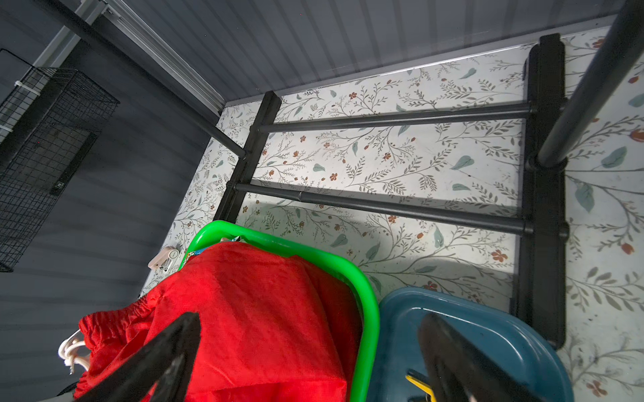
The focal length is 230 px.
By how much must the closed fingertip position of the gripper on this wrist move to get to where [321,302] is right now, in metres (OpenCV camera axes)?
(0.010, 0.058, 0.155)

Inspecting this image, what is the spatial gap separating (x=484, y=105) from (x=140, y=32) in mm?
849

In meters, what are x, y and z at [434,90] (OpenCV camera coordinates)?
(0.224, -0.183, 0.413)

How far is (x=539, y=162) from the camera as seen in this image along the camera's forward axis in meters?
0.26

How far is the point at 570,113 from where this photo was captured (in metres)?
0.20

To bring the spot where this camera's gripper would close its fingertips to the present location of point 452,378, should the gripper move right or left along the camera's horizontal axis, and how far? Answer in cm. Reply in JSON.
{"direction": "right", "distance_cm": 5.1}

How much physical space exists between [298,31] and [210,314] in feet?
1.80

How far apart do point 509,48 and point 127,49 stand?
89.0 cm

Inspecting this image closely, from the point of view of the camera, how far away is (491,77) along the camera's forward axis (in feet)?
1.21

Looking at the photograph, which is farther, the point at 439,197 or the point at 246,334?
the point at 439,197

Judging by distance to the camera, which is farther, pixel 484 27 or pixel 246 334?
pixel 484 27

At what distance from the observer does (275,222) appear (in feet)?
1.59

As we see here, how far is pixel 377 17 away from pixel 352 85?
0.12m

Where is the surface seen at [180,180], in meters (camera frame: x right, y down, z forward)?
(-0.449, -0.055, 0.769)

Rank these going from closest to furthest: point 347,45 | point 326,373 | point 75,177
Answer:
point 326,373 < point 347,45 < point 75,177

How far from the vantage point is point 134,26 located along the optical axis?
0.61m

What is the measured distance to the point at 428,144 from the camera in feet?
1.25

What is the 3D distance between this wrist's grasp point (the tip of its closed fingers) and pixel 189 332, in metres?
0.05

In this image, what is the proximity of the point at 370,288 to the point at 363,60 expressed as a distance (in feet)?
1.59

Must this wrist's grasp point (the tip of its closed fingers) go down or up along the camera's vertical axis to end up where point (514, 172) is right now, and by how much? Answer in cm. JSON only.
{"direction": "up", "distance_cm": 8.2}

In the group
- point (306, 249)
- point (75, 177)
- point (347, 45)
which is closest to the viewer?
point (306, 249)

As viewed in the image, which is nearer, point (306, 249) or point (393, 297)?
point (393, 297)

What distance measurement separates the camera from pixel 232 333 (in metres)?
0.20

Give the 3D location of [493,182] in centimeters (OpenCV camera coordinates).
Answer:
(25.5, -2.0, 31.5)

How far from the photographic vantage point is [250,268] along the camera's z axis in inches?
9.51

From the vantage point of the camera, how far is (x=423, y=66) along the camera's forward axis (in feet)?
1.46

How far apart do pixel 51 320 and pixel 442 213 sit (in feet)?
2.91
